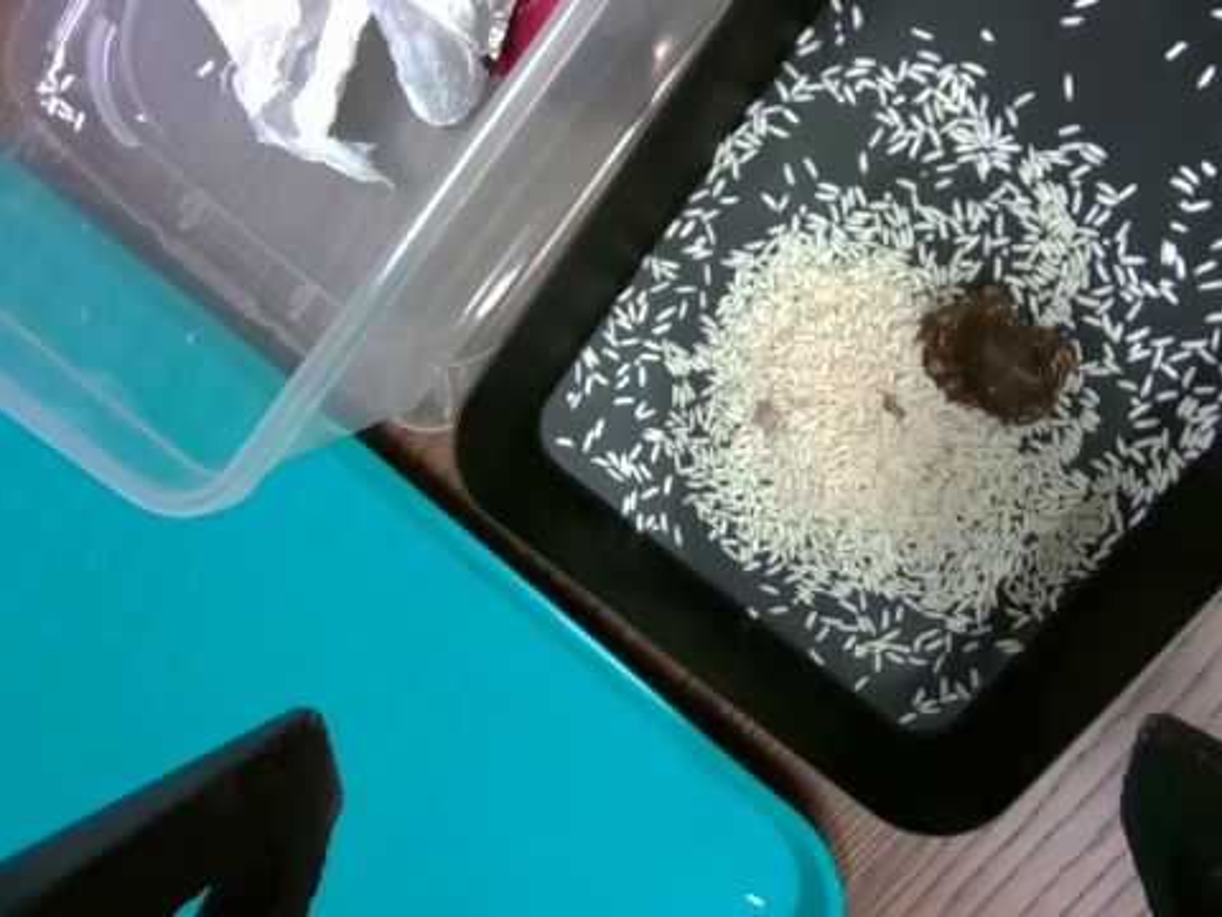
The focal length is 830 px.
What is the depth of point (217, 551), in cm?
28.8
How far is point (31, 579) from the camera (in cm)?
29.9
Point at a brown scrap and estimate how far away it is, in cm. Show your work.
Pixel: (996, 355)
Edges: (933, 311), (1055, 402)
Size in the image = sqrt((1055 - 933)^2 + (402 - 311)^2) = 152 px
Physical size: about 4.5 cm
Distance from the camera = focal length * physical size / size in the image = 830 * 4.5 / 152 = 24.6 cm
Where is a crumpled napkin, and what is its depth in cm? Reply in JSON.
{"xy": [337, 62], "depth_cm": 22.7}
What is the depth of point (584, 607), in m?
0.273
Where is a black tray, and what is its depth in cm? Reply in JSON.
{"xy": [989, 762], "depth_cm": 25.6}
